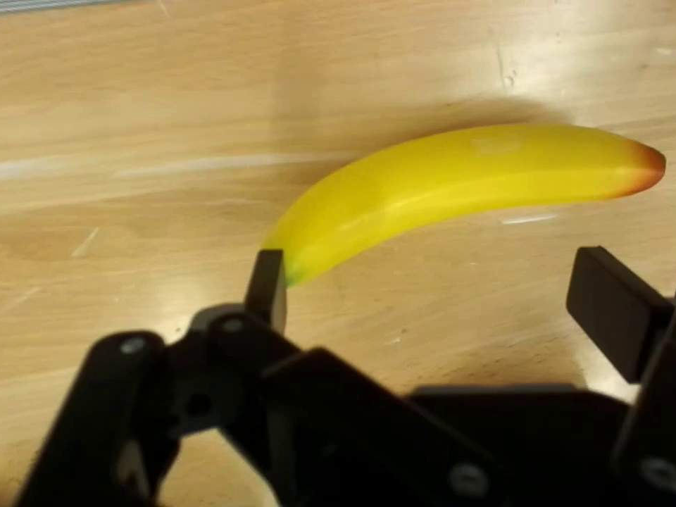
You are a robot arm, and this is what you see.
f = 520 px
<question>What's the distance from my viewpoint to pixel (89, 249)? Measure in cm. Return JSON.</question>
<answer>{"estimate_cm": 23.0}</answer>
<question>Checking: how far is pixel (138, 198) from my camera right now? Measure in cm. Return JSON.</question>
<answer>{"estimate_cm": 22.4}</answer>
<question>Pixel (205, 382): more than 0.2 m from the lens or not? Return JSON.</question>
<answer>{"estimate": false}</answer>
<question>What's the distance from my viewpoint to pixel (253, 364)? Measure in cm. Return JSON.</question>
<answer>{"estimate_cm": 9.8}</answer>
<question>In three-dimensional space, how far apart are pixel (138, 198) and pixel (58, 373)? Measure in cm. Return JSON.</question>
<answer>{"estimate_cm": 10.1}</answer>
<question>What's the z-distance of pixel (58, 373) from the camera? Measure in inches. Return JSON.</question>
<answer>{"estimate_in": 10.0}</answer>
